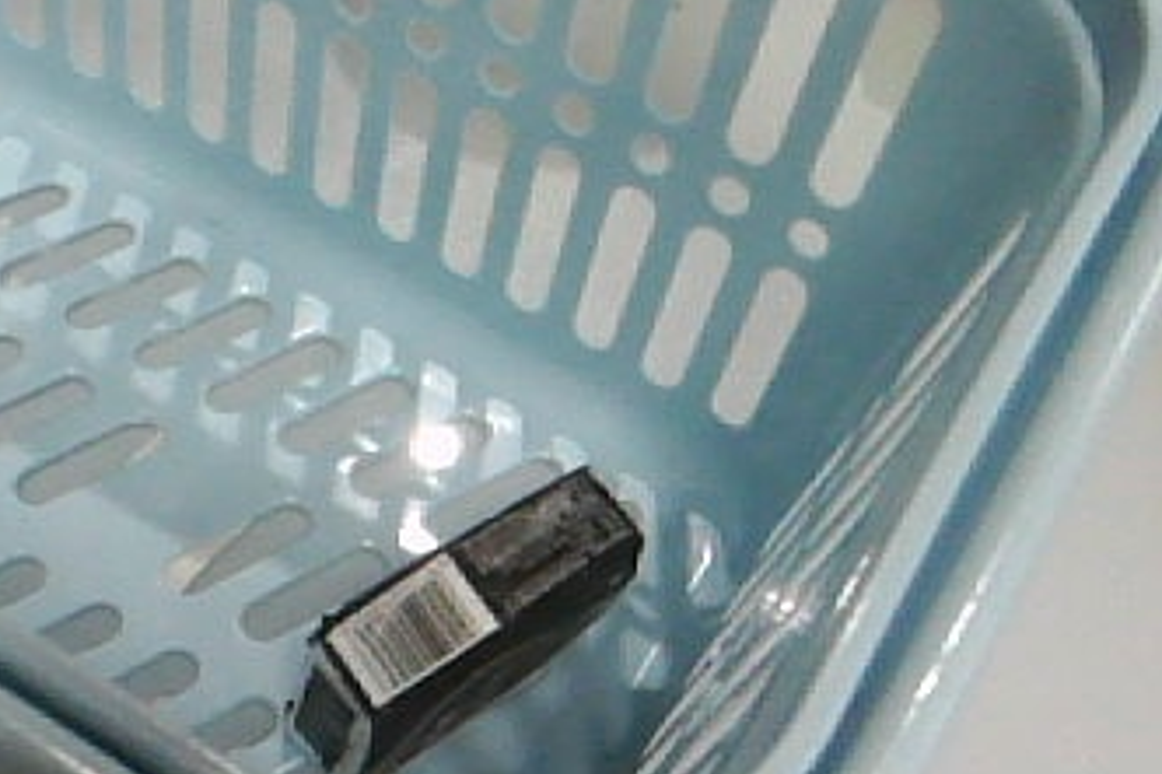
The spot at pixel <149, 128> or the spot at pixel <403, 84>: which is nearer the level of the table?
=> the spot at pixel <149, 128>
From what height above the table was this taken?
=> roughly 369 millimeters
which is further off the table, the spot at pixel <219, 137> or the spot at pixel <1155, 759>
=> the spot at pixel <219, 137>
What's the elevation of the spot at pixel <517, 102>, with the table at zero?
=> roughly 91 millimeters
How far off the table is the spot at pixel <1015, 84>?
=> roughly 155 millimeters
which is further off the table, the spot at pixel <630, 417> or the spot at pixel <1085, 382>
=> the spot at pixel <1085, 382>
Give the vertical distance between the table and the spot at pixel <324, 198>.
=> roughly 29 millimeters
